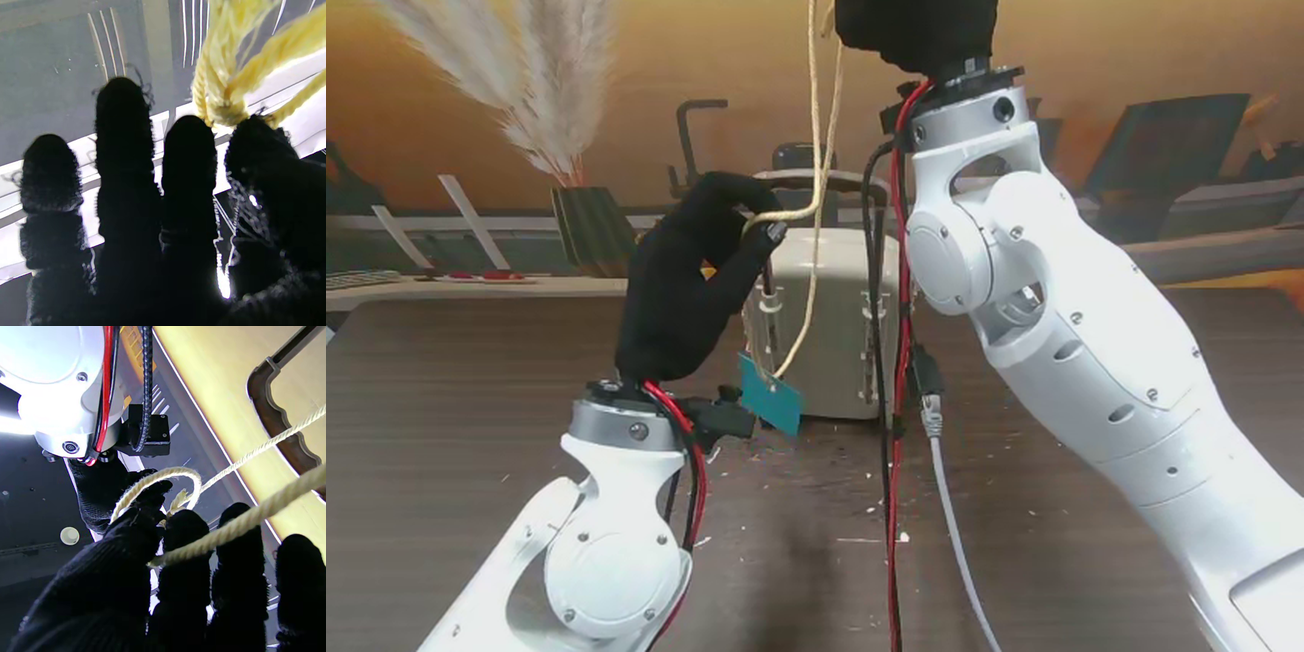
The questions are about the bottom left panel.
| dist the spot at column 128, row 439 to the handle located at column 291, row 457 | 14.1 centimetres |
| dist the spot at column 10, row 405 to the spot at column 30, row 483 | 102.1 centimetres |
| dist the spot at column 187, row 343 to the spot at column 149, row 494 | 41.1 centimetres |
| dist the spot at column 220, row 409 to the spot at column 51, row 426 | 37.0 centimetres |
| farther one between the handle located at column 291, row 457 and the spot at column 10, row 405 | The spot at column 10, row 405 |
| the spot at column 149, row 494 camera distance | 31.5 centimetres |
